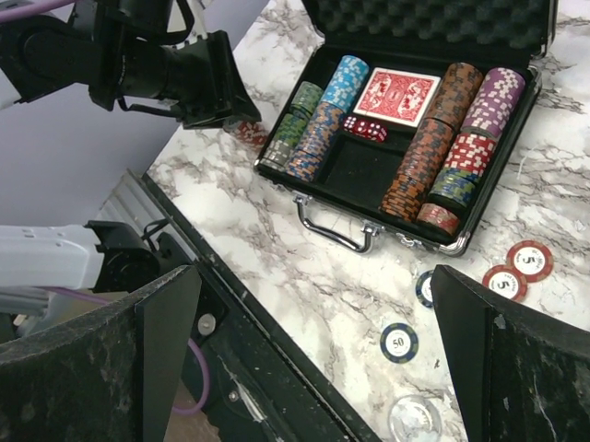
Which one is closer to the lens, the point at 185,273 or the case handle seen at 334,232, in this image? point at 185,273
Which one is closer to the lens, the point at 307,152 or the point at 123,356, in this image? point at 123,356
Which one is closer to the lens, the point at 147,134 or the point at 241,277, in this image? point at 241,277
